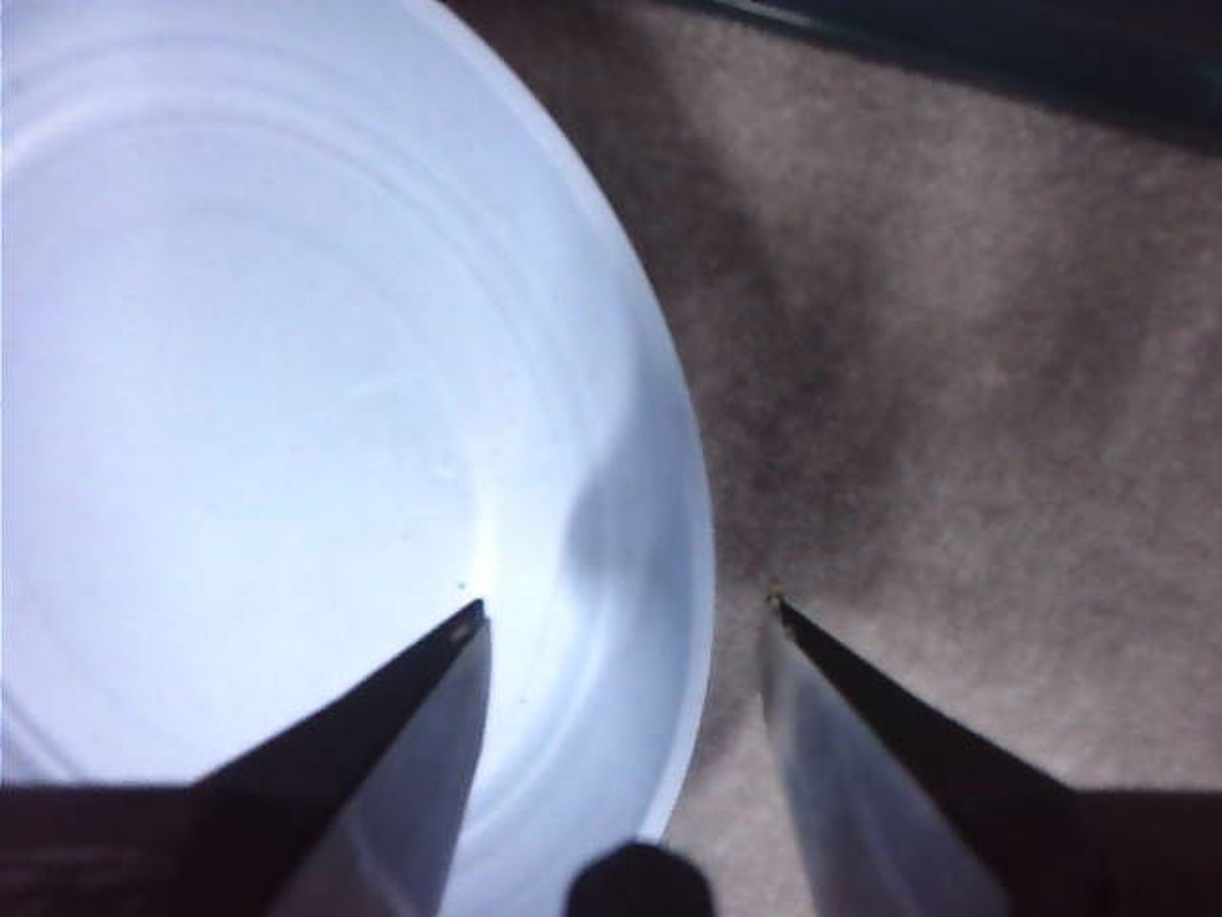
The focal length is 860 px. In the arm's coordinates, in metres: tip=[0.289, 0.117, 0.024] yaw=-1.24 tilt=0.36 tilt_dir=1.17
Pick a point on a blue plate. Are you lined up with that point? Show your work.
Blue plate: at (289, 383)
Going straight down, the gripper lands at: (635, 610)
Offset right in the picture ≈ -0.065 m
Offset up in the picture ≈ 0.035 m
Picture right, in the arm's axes = (cos(yaw), sin(yaw)) = (cos(-1.24), sin(-1.24)) = (0.325, -0.946)
Picture up, in the arm's axes = (-sin(yaw), cos(yaw)) = (0.946, 0.325)
Move = offset right × picture right + offset up × picture up = -0.065 × (0.325, -0.946) + 0.035 × (0.946, 0.325) = (0.012, 0.073) m
New position = tip + move = (0.289, 0.117) + (0.012, 0.073) = (0.301, 0.190) m
Length of the move = √(0.012² + 0.073²) = 0.074 m
Lined up (within 0.02 m)? 0.074 ≥ 0.02, so no
